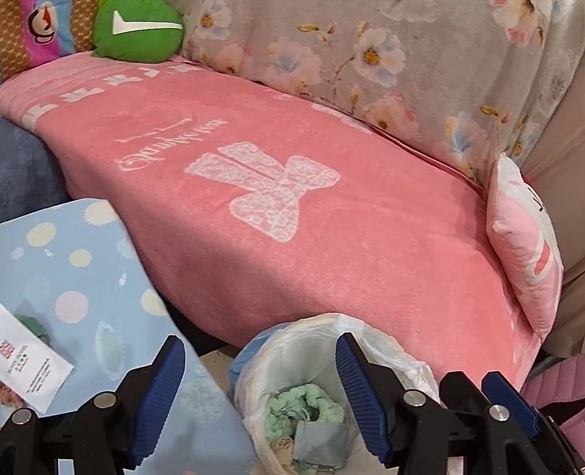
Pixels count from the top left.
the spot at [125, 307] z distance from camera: 32.5 centimeters
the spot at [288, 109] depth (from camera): 82.3 centimeters
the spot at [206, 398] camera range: 28.3 centimeters
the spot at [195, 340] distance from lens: 54.5 centimeters
